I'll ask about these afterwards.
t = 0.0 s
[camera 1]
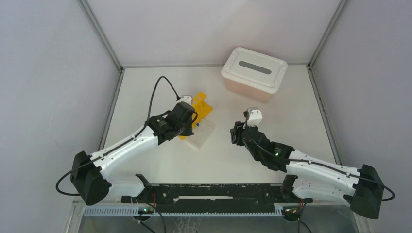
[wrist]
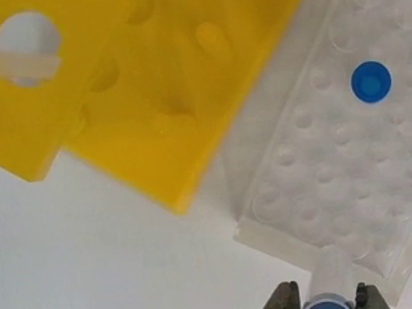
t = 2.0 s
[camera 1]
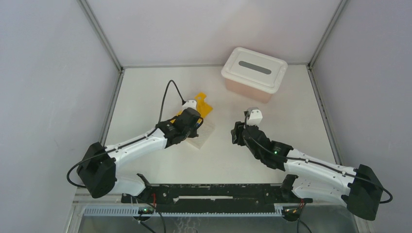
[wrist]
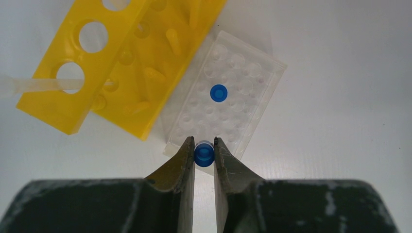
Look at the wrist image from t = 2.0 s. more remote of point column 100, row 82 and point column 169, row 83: Point column 169, row 83.
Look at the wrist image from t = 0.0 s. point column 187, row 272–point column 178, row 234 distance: 0.018 m.
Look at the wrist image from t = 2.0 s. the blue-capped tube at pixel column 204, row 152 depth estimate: 0.126 m.
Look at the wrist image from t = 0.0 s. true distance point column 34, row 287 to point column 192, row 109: 0.111 m.
